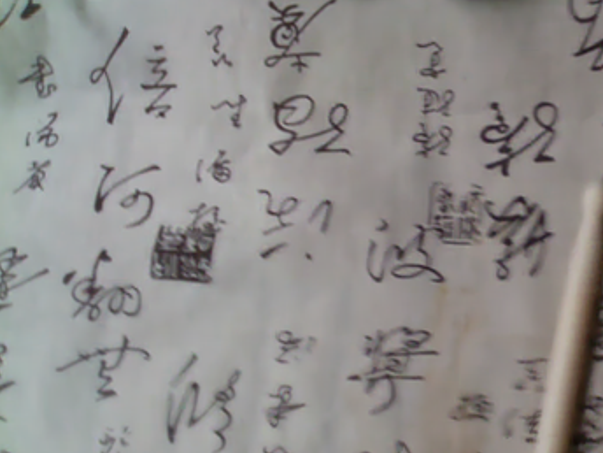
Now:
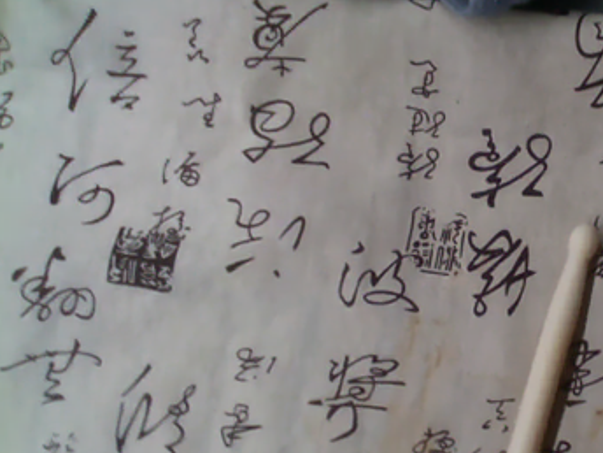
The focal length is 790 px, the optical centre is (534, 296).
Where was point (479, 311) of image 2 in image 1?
[502, 275]
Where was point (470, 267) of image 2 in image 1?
[490, 234]
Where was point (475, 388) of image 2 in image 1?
[506, 351]
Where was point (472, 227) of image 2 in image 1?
[488, 196]
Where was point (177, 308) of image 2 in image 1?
[218, 297]
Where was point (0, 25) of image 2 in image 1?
[43, 51]
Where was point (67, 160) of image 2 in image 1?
[108, 170]
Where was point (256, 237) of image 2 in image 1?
[287, 224]
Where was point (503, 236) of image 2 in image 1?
[519, 202]
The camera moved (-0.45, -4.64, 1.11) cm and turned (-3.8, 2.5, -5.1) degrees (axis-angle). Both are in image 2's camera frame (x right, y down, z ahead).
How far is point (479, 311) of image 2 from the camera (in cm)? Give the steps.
In image 1: (502, 275)
Lens distortion: small
Corrected for the turn = (502, 275) rotated by (3.8, -2.5, 5.1) degrees = (472, 218)
Disparity in y = 218 - 311 = -93 px
Pixels from centre = 218 - 296 = -78 px
Depth = (focal length * move down - pixels from centre * move ahead) / disparity = (790 * (-4.64) - (-78) * 1.11) / (-93) = (-3665.6 - (-86.58)) / (-93) = -3579.02 / (-93) = 38.5 cm
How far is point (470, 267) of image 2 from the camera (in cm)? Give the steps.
In image 1: (490, 234)
Lens distortion: small
Corrected for the turn = (490, 234) rotated by (3.8, -2.5, 5.1) degrees = (463, 175)
Disparity in y = 175 - 267 = -92 px
Pixels from centre = 175 - 296 = -121 px
Depth = (focal length * move down - pixels from centre * move ahead) / disparity = (790 * (-4.64) - (-121) * 1.11) / (-92) = (-3665.6 - (-134.31)) / (-92) = -3531.29 / (-92) = 38.4 cm
